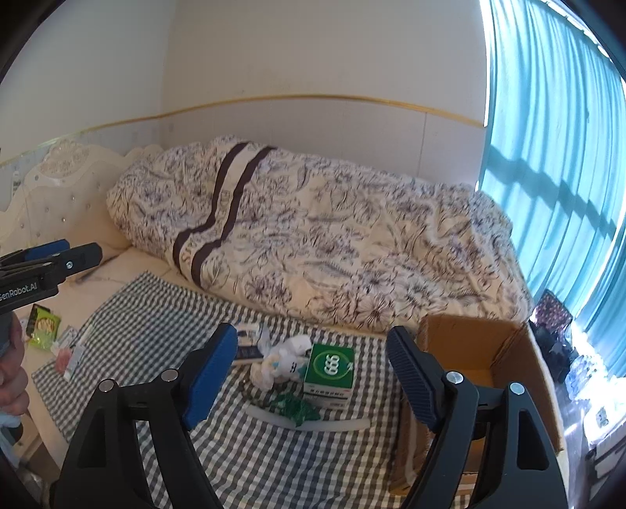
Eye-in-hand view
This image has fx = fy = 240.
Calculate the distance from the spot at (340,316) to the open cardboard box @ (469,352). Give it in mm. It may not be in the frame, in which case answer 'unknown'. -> 289 mm
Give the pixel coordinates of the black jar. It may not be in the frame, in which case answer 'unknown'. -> unknown
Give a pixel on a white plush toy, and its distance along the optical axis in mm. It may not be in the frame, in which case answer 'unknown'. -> (284,358), 408 mm
